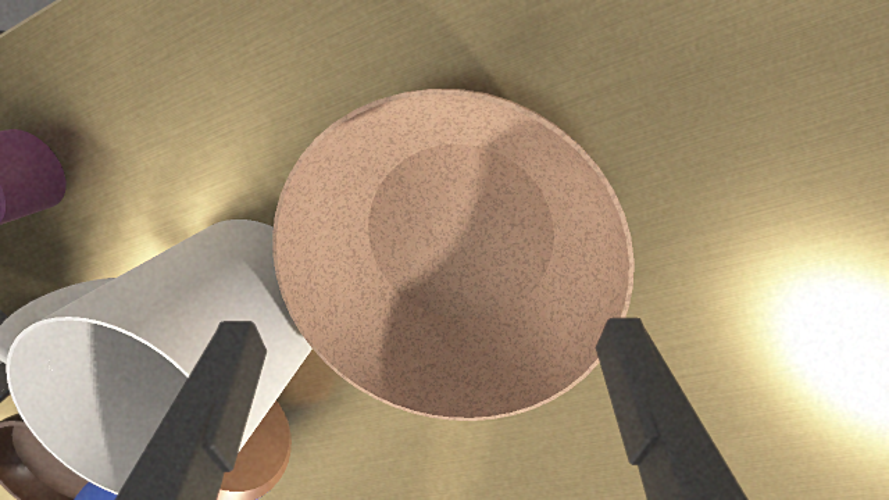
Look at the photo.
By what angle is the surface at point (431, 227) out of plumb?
Approximately 90°

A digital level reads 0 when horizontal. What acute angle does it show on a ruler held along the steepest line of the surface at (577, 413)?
Approximately 0°

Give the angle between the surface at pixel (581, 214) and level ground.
Approximately 47°

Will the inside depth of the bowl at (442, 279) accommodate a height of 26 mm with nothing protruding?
Yes

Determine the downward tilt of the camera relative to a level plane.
Approximately 65°

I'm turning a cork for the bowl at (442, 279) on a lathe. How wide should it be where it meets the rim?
Approximately 125 mm

